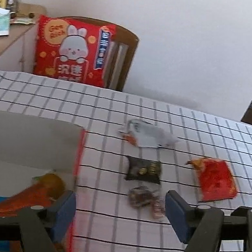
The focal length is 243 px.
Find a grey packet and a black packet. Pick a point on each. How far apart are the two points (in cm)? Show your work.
Grey packet: pixel (146, 135), depth ≈ 52.0 cm
Black packet: pixel (143, 169), depth ≈ 43.1 cm
Offset in the image plane ≈ 6.3 cm
Depth offset = 52.0 - 43.1 = 8.9 cm
Straight-line distance = √(offset in the image plane² + depth offset²) = √(6.3² + 8.9²) = 10.9 cm
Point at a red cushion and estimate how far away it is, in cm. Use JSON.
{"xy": [72, 51], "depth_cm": 103.9}
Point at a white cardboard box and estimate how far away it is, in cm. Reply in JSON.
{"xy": [3, 129], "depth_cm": 35.9}
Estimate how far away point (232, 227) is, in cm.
8.7
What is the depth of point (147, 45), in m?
1.194
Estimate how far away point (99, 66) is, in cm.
112.9
